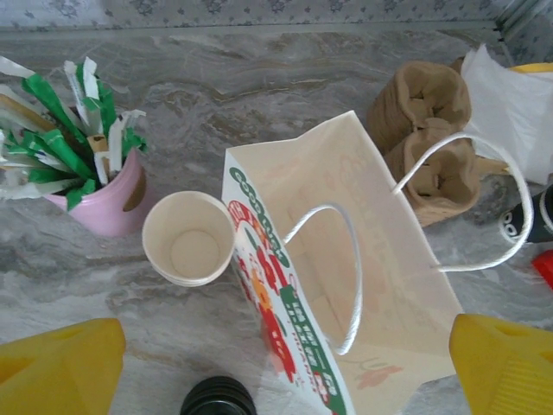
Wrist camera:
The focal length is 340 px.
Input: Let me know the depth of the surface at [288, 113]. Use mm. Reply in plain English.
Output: Around 575 millimeters.
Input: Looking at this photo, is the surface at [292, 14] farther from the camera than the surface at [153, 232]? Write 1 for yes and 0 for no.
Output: 1
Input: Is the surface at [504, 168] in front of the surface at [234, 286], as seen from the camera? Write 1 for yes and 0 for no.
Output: 0
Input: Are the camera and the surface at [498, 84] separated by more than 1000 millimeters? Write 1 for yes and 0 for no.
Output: 0
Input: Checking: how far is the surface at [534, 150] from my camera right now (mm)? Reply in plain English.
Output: 587 millimeters, roughly.
